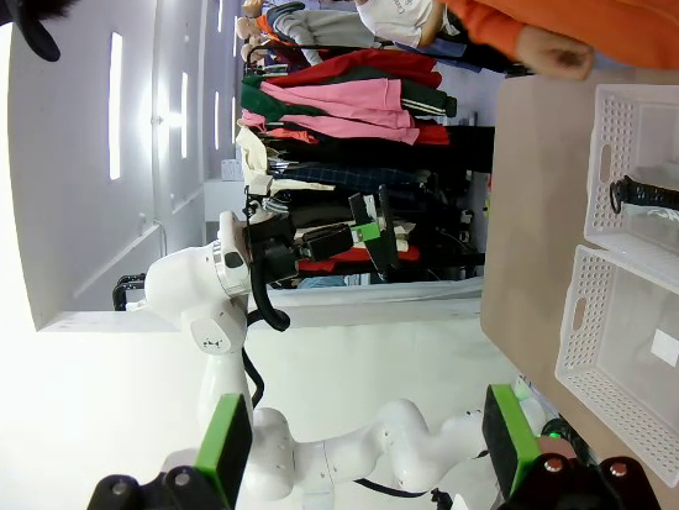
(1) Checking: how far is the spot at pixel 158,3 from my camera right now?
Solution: around 376.1 cm
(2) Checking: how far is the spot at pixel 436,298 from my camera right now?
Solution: around 243.5 cm
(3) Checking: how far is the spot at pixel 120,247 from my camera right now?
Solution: around 319.9 cm
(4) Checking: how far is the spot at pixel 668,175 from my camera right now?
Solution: around 45.6 cm
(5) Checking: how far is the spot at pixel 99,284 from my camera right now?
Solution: around 273.6 cm
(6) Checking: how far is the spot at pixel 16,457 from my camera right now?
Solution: around 198.3 cm
